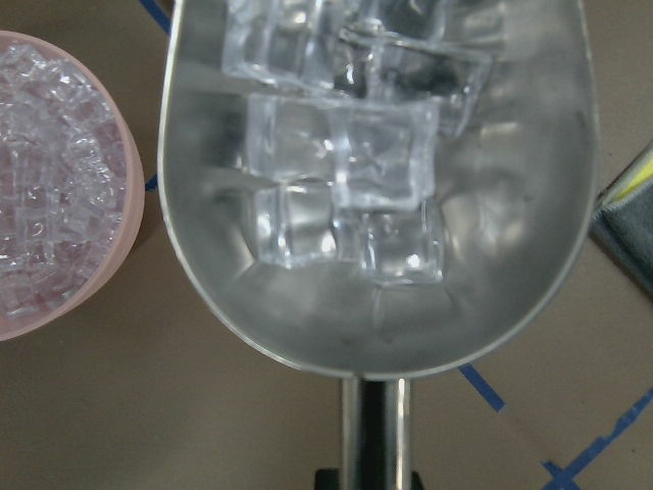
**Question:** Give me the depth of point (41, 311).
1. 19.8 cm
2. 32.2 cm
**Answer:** 2.

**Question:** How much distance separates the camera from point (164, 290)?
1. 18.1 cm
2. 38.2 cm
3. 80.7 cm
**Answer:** 2.

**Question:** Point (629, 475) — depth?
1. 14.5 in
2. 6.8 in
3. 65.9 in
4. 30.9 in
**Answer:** 1.

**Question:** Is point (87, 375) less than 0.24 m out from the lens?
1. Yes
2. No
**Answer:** 2.

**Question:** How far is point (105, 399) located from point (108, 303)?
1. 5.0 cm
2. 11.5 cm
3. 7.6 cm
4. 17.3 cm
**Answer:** 3.

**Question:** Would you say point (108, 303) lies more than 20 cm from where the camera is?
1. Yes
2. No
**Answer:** 1.

